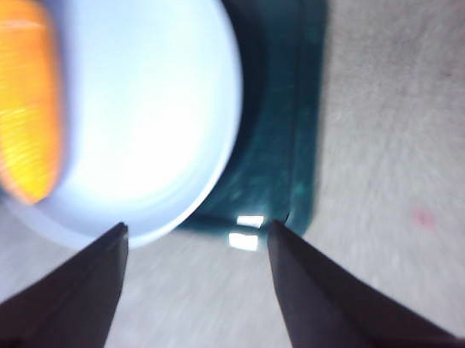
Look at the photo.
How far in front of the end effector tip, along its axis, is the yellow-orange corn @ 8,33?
143 mm
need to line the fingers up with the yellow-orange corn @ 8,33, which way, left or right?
left
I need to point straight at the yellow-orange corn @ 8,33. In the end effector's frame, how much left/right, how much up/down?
left 117 mm, then up 48 mm
